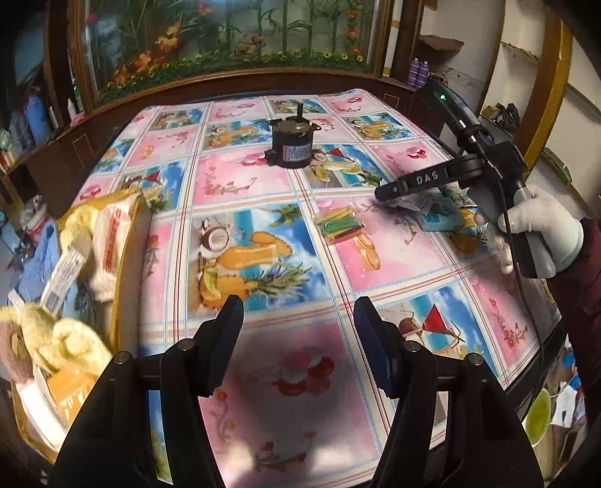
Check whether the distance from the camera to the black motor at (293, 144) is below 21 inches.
Yep.
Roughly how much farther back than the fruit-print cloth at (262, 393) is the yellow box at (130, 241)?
About 1.2 inches.
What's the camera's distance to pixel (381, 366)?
About 2.9 inches.
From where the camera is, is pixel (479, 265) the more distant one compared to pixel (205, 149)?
Nope.
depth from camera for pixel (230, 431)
About 4.7 inches.
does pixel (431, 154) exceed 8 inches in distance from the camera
Yep.
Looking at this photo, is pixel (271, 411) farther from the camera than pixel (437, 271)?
Nope.
